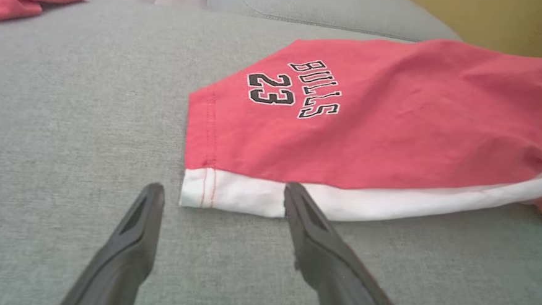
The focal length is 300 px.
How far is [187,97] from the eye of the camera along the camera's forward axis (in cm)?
22.1

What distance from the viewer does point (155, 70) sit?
238 millimetres

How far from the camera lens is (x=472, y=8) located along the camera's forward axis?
82.5 centimetres

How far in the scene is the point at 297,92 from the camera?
0.21 metres

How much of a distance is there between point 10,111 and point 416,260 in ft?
0.86

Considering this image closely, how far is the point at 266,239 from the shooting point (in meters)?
0.16

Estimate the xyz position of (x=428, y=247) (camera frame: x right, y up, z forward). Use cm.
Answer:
(9.1, -5.5, 18.6)

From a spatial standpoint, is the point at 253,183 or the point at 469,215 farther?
the point at 469,215

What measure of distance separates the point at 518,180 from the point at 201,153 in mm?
195

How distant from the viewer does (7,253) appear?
11.6cm

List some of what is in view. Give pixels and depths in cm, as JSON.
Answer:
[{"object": "red garment", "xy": [414, 111], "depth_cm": 21.6}]

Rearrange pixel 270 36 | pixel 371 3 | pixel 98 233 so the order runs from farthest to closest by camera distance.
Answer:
pixel 371 3 → pixel 270 36 → pixel 98 233

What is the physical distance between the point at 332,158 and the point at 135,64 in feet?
0.57

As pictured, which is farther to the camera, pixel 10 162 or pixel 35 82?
pixel 35 82

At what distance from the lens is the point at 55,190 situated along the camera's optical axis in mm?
142

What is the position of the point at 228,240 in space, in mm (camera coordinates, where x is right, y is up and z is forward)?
(-22, -45, 153)

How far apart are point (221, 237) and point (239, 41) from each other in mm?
231

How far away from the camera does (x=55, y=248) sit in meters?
0.12
